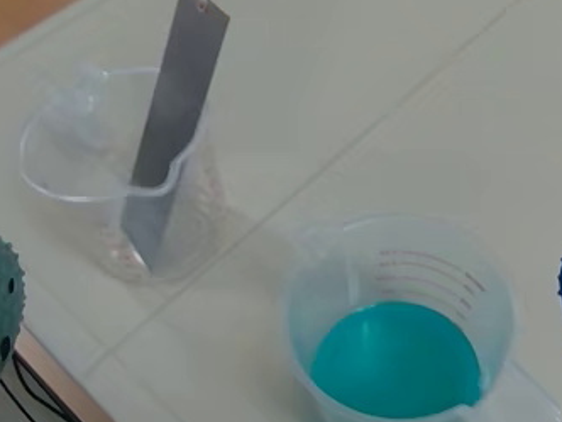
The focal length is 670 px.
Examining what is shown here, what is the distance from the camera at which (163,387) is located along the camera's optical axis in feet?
1.143

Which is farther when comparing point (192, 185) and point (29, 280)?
point (29, 280)

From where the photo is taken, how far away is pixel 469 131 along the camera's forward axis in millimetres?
428

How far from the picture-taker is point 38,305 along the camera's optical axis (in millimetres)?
386

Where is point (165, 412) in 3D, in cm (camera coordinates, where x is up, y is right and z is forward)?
(-10.3, -5.9, 34.0)

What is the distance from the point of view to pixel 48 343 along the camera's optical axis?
37.2cm

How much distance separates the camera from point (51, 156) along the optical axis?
0.362m

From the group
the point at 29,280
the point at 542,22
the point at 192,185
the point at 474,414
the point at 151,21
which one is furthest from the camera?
the point at 151,21

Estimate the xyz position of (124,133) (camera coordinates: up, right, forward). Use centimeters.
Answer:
(4.4, -8.9, 39.6)

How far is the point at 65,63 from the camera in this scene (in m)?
0.505

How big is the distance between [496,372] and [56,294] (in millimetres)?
248

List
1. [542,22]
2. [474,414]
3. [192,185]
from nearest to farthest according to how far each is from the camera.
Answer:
[474,414]
[192,185]
[542,22]

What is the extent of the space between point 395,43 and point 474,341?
0.258 m

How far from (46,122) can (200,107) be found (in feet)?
0.286

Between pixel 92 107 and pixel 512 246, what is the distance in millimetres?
246

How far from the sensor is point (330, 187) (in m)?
0.415

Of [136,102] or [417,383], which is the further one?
[136,102]

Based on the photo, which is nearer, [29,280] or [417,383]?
[417,383]

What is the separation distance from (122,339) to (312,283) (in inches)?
4.88

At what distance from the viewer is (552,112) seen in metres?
0.429

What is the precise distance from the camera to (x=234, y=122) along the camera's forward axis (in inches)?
17.98

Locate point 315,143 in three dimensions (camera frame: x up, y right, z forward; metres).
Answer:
(0.044, 0.023, 0.438)

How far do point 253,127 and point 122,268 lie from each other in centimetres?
12.9
